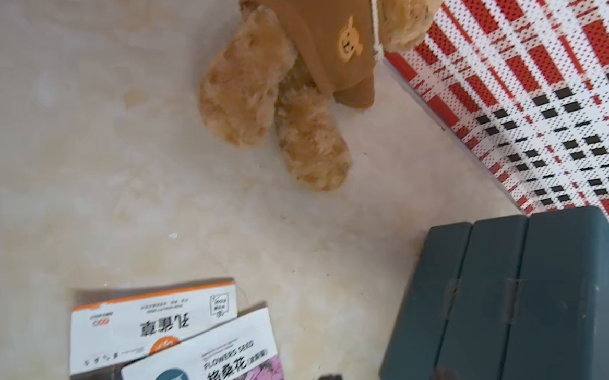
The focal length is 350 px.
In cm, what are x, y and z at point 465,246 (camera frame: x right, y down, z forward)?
(20.1, 6.6, 40.3)

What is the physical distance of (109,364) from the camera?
0.291 meters

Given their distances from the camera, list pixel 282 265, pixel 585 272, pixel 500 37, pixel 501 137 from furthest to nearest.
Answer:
pixel 501 137
pixel 500 37
pixel 282 265
pixel 585 272

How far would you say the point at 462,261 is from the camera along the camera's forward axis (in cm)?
39.5

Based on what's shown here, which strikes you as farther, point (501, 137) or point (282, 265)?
point (501, 137)

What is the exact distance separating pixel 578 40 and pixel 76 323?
560 mm

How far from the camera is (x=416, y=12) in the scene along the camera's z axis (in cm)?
33.4

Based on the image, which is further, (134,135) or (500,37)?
(500,37)

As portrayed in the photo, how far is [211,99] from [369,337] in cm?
29.3

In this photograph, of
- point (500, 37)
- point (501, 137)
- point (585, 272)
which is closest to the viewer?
point (585, 272)

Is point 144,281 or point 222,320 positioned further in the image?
point 222,320

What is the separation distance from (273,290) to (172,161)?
0.473ft

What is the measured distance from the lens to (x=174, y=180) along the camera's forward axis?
1.098 ft

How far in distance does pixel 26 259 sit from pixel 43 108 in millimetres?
102

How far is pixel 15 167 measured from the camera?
0.289m

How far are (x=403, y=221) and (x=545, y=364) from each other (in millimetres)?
239

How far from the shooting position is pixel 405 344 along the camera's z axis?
39.3 centimetres

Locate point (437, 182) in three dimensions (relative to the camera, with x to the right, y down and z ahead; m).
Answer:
(0.208, -0.011, 0.513)

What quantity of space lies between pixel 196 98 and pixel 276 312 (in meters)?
0.206

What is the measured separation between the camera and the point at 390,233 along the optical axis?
1.483 ft

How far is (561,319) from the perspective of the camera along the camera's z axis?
0.264 meters

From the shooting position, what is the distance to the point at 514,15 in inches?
15.30

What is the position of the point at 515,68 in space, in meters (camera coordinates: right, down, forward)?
(0.295, -0.161, 0.442)
